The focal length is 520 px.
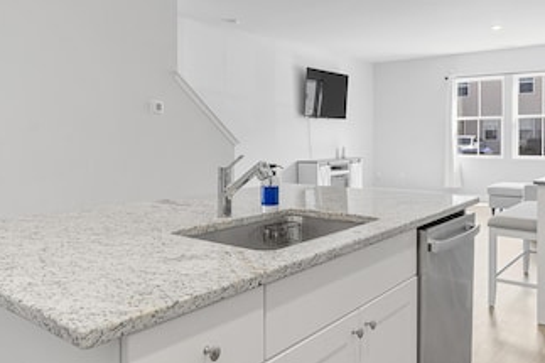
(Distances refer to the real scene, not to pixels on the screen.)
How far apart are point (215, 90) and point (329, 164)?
2.26 meters

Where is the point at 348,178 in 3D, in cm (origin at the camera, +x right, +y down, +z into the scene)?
(117, -8, 826)

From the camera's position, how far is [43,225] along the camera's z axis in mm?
1628

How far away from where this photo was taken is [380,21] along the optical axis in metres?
6.20

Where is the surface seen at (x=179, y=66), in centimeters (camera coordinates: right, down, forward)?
(-109, -135, 587)

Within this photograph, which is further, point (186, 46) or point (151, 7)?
point (186, 46)

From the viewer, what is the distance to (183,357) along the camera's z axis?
3.22 feet

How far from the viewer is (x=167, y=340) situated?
951mm

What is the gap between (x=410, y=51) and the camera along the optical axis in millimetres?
8376

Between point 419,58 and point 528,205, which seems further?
point 419,58

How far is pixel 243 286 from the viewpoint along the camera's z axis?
1.08 m

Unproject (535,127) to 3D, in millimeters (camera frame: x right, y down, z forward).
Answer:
(4092, -876, 8376)

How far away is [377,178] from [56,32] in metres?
7.34

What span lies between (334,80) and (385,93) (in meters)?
1.71

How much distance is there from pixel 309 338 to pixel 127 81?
3.14 metres

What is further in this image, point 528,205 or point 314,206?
point 528,205

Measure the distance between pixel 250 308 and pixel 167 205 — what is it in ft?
3.59

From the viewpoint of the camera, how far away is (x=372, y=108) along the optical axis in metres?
9.73

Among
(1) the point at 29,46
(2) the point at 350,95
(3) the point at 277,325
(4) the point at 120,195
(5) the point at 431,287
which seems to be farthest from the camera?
(2) the point at 350,95

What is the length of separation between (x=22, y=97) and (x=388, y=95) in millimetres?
7372

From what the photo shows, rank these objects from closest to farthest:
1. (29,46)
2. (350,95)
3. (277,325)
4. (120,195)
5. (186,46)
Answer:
1. (277,325)
2. (29,46)
3. (120,195)
4. (186,46)
5. (350,95)

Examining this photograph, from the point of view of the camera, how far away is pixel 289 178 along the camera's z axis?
25.4ft

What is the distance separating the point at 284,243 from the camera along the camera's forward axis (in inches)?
80.3
